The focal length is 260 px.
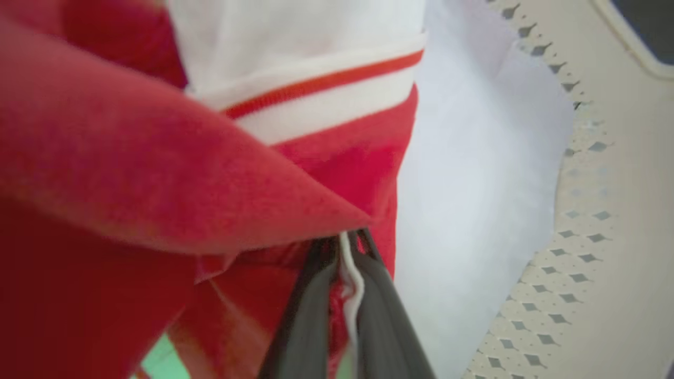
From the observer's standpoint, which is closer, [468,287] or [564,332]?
[564,332]

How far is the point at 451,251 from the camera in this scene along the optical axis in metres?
0.149

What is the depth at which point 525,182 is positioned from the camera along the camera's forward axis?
0.155m

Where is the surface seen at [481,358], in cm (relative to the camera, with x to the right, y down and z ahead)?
(7.7, 8.4, 13.3)

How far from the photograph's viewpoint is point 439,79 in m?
0.151

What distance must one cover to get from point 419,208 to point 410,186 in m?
0.014

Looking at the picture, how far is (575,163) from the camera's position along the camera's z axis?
13.9 centimetres

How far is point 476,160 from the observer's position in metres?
0.155

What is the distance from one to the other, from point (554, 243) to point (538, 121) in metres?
0.071

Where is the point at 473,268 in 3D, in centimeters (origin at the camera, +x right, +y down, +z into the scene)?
(8.0, 3.9, 14.9)

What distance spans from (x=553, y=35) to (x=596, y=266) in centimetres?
11.2

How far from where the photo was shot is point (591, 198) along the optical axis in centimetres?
13.2

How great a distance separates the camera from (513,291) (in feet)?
0.470

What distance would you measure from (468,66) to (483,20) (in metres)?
0.023

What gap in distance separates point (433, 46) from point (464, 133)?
54 millimetres

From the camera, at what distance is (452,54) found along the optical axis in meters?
0.146

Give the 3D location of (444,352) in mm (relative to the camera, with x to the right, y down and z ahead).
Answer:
(60, 85, 141)

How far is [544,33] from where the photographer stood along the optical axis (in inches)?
4.55

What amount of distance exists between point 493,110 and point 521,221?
0.069 m

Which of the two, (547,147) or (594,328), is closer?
(594,328)

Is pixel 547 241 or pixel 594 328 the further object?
pixel 547 241
